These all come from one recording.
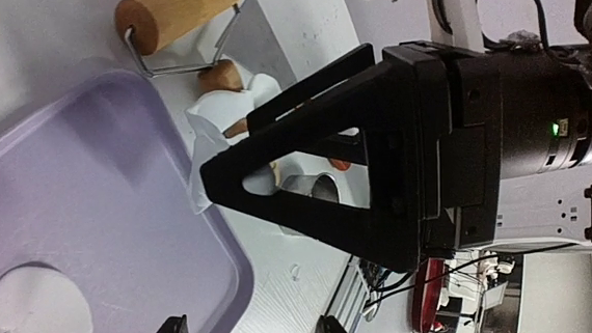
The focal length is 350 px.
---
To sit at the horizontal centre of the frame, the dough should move right.
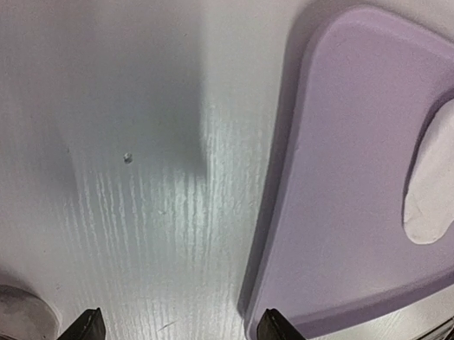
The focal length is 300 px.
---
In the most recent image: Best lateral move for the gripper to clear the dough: left.
